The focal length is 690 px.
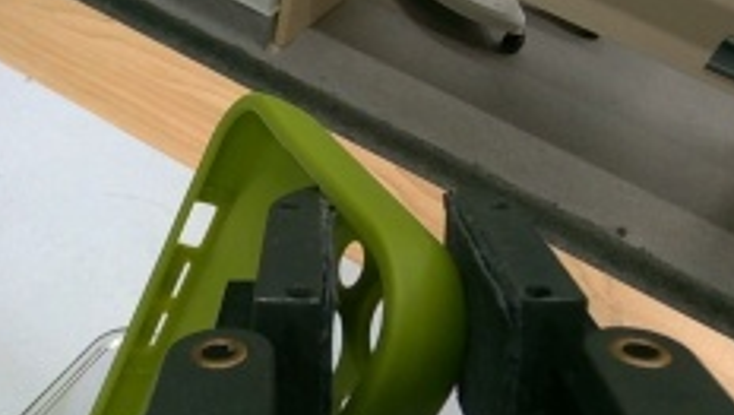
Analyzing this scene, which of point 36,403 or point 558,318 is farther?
point 36,403

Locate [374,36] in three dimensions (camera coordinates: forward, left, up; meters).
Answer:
(1.735, -0.017, 0.432)

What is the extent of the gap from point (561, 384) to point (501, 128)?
61.35 inches

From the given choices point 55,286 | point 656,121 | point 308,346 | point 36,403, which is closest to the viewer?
point 308,346

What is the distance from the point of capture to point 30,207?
10.65 inches

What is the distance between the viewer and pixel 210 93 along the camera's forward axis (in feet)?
1.26

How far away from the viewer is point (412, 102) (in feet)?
5.16

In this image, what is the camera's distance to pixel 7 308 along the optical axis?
0.776 feet

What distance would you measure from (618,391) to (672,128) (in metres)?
1.91

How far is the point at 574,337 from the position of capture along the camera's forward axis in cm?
7.7

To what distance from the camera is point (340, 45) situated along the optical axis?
1.66 meters

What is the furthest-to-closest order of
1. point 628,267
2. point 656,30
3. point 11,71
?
point 628,267, point 656,30, point 11,71

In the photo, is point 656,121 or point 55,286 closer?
point 55,286

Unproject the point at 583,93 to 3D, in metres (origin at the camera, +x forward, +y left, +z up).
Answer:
(1.806, -0.557, 0.295)

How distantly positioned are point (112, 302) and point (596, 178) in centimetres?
144.0

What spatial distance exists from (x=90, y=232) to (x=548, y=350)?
0.763 feet

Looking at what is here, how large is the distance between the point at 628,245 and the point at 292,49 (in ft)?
2.79

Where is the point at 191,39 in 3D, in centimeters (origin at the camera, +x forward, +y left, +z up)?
(152.5, 39.8, 37.9)

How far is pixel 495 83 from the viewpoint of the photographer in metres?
1.72

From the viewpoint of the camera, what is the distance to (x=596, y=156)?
5.301ft

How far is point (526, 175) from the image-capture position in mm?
1495

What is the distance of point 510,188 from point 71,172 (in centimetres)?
123.8
